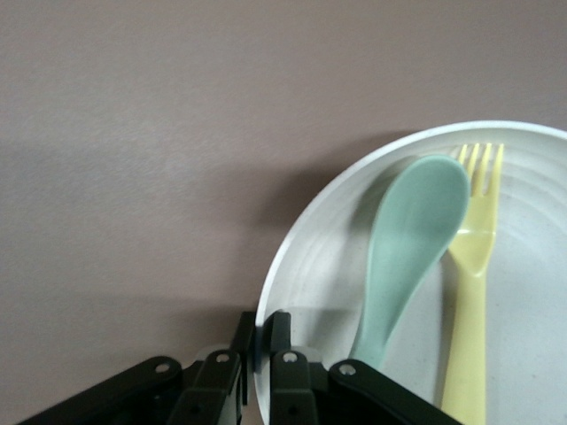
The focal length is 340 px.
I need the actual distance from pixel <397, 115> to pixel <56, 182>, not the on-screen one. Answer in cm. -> About 16.5 centimetres
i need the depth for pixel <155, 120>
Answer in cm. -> About 16.0 centimetres
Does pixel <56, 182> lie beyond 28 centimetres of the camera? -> No
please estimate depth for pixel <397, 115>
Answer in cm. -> About 16.2 centimetres
